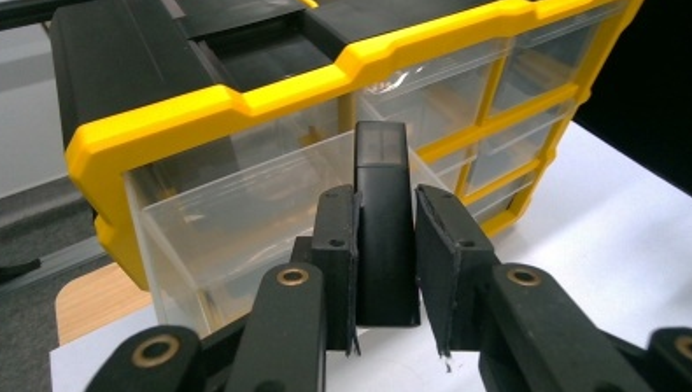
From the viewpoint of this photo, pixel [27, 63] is 1.044 meters away.
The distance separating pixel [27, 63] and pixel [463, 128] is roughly 1.266 meters.
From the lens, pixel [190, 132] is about 0.161 meters away.
